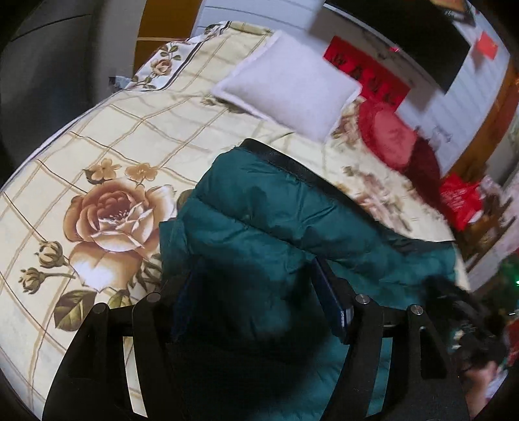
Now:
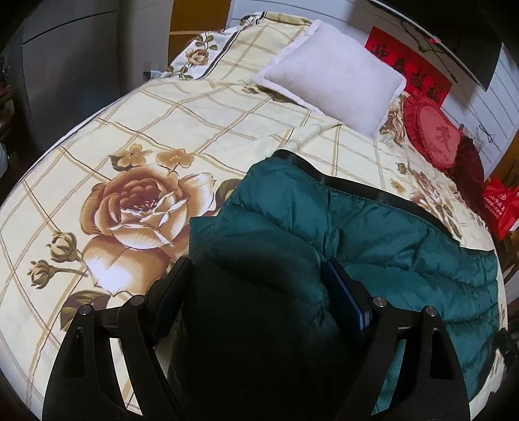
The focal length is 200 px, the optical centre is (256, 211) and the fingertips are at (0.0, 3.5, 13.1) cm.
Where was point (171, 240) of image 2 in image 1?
[142, 243]
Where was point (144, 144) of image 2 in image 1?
[114, 158]
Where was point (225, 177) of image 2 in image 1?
[184, 188]
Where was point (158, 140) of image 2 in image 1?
[125, 154]
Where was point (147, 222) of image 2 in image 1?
[122, 229]
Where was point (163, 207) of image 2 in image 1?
[134, 216]
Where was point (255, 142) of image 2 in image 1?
[210, 155]
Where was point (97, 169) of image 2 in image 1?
[74, 183]
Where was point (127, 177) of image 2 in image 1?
[101, 190]
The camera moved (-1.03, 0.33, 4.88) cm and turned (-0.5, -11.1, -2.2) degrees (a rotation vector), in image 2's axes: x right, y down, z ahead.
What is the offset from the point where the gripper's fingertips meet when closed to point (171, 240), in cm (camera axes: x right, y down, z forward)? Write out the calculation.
Match in image 1: (142, 243)
Lens distortion: too large to triangulate
Depth by eye ≈ 18.3 cm
Right of the camera ≈ -8.4 cm
Down from the camera ≈ 2.9 cm
Offset = (right, down, depth) − fingertips = (-8.4, 2.9, 18.3) − (0.0, 3.5, 13.1) = (-8.4, -0.6, 5.2) cm
Between the fingers? no
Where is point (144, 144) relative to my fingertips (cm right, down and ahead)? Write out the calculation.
Match in image 1: (114, 158)
Lens distortion: too large to triangulate
Depth by eye ≈ 25.5 cm
Right of the camera ≈ -17.0 cm
Down from the camera ≈ -10.2 cm
Offset = (right, down, depth) − fingertips = (-17.0, -10.2, 25.5) − (0.0, 3.5, 13.1) = (-17.0, -13.7, 12.4) cm
Between the fingers? no
